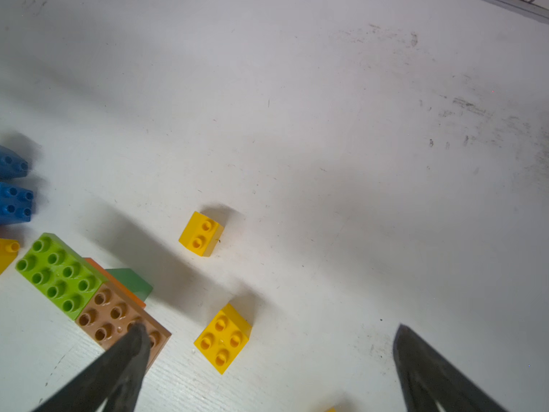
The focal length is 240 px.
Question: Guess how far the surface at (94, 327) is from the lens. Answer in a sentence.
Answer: The surface at (94, 327) has a depth from the camera of 6.8 in.

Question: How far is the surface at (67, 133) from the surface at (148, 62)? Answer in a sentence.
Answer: The distance separating the surface at (67, 133) and the surface at (148, 62) is roughly 4.7 in.

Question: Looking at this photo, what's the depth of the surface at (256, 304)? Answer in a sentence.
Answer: The range from the camera to the surface at (256, 304) is 9.3 in.

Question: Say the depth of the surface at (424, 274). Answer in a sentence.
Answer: By my estimate, the surface at (424, 274) is 9.8 in from the camera.

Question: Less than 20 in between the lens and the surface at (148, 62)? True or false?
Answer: true

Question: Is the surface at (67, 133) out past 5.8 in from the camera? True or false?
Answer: true

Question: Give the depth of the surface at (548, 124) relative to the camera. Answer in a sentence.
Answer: The surface at (548, 124) sits 11.4 in from the camera.

